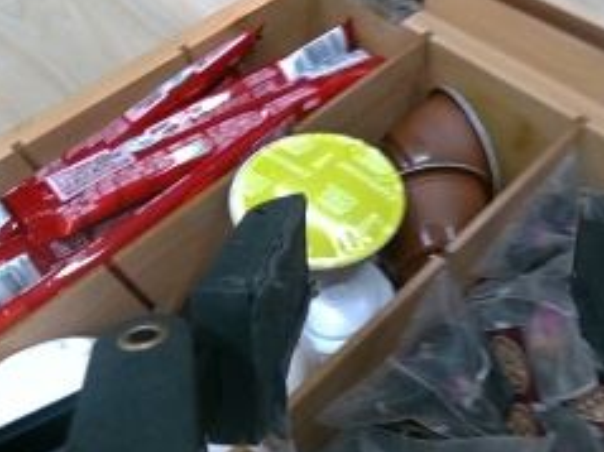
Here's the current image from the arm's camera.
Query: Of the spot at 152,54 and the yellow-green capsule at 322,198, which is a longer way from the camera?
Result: spot at 152,54
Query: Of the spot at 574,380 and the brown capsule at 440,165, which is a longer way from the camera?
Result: brown capsule at 440,165
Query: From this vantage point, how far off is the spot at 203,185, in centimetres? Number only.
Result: 18.5
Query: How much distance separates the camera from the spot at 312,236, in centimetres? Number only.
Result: 16.3
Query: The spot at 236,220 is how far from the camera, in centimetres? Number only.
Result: 17.0
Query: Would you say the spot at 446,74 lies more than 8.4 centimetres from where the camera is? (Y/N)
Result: Y.
